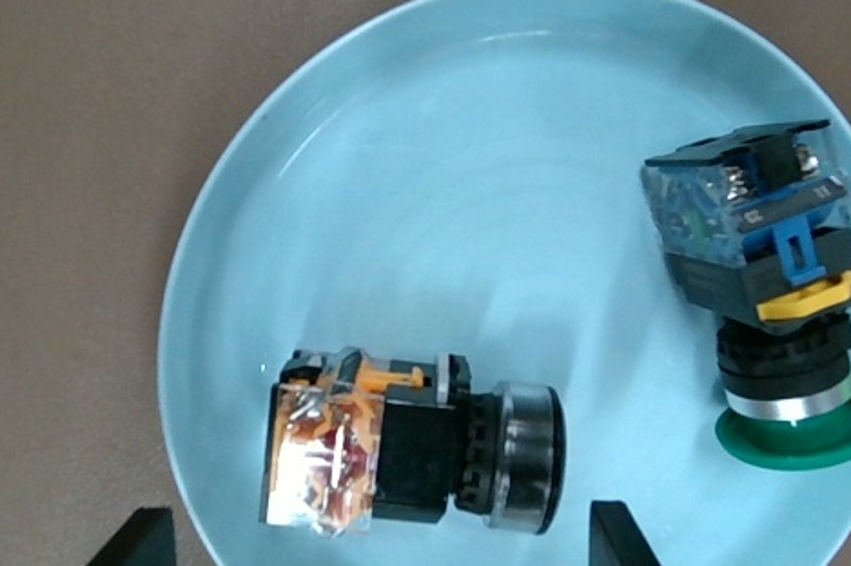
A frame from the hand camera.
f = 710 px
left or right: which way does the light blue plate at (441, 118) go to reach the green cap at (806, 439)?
right

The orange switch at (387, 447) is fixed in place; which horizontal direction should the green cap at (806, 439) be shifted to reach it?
left

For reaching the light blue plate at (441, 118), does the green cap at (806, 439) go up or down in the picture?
up

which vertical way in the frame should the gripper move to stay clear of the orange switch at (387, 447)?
down

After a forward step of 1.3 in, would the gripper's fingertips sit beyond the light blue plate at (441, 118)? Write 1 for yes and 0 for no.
1

